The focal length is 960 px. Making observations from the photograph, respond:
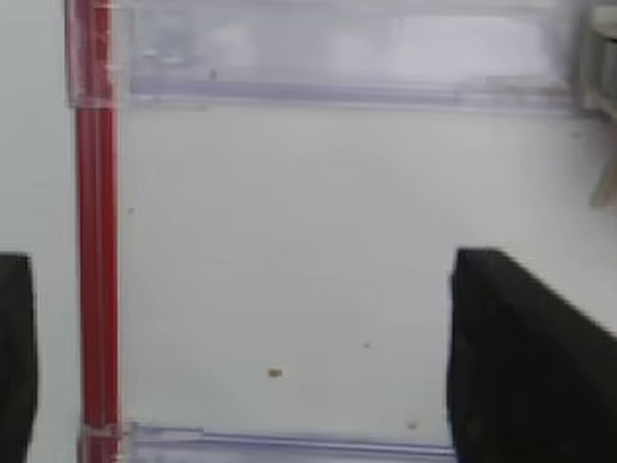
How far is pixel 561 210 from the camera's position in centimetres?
27.0

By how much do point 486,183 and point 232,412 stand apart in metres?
0.102

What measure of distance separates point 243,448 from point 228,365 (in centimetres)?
2.8

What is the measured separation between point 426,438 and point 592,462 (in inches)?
8.64

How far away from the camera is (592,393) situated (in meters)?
0.087

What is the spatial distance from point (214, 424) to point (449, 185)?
101mm

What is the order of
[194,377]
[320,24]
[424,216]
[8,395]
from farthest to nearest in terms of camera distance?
[194,377] > [424,216] > [320,24] > [8,395]

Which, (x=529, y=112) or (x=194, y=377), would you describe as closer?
(x=529, y=112)

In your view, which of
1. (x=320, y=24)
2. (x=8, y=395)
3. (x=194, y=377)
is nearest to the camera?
(x=8, y=395)

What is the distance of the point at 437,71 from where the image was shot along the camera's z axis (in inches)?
9.97

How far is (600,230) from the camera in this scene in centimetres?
27.2

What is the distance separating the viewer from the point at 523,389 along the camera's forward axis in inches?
3.91

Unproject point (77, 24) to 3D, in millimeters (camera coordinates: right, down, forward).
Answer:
(-61, -54, 247)

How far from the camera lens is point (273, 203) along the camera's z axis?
268mm

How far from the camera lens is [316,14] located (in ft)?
0.809

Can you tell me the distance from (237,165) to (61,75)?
0.054 metres

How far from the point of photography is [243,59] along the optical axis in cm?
25.1

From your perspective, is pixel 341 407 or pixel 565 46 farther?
pixel 341 407

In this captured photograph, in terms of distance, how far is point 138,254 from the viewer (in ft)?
0.901

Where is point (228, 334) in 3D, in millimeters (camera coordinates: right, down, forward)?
(-24, 30, 285)

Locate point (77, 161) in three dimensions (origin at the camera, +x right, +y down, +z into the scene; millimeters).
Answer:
(-64, -19, 263)

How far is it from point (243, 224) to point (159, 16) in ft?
0.207
